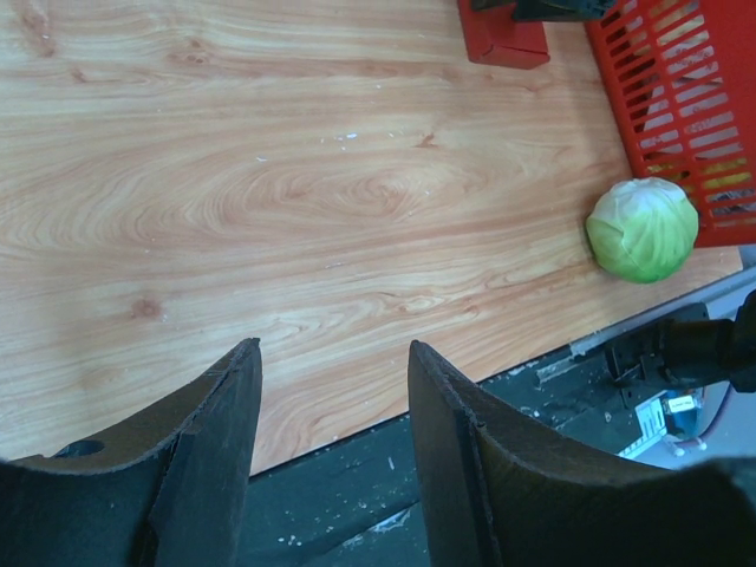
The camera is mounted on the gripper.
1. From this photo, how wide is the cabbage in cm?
9.1 cm
